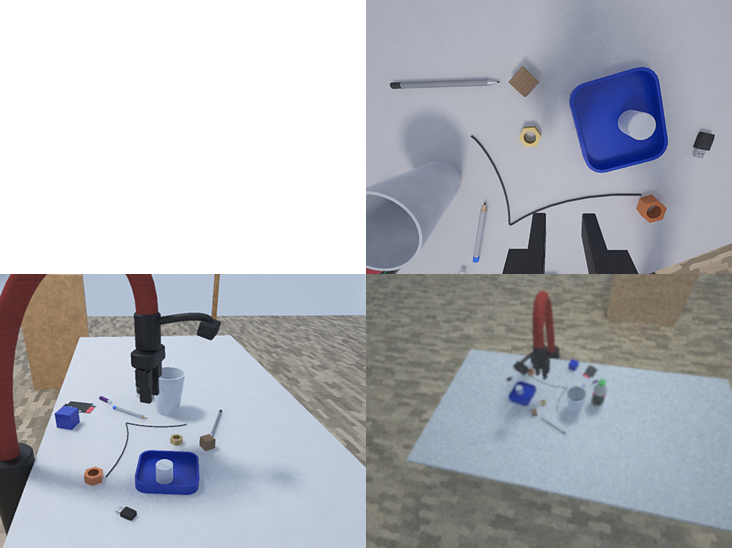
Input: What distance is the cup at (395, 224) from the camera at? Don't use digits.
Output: Twenty-three centimetres.
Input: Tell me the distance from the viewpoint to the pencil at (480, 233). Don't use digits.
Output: Twenty-nine centimetres.
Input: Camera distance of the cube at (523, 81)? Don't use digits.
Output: Twenty-two centimetres.
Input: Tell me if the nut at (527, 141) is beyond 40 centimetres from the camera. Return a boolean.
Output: False
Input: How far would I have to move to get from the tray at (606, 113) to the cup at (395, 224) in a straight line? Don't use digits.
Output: Twenty-nine centimetres.
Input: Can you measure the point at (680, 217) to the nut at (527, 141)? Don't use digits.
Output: Twenty-six centimetres.
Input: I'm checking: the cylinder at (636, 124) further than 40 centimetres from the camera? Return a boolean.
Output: False
